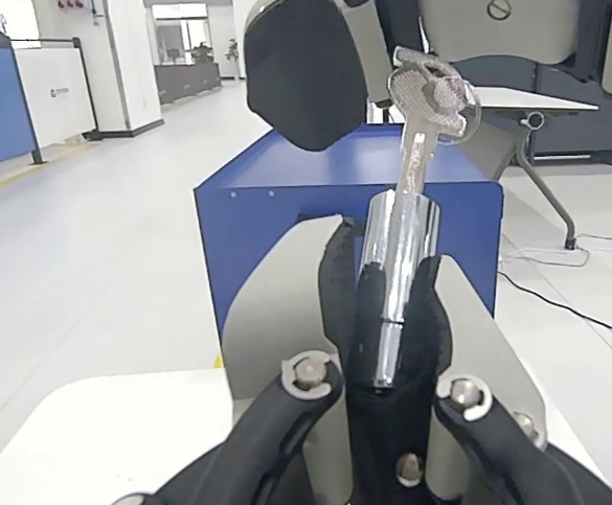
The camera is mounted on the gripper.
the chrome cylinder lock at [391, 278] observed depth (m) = 0.11
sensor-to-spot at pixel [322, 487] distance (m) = 0.09
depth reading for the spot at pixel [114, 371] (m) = 1.77
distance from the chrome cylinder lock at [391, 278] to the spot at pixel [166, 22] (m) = 7.90
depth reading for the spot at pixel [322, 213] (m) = 0.67
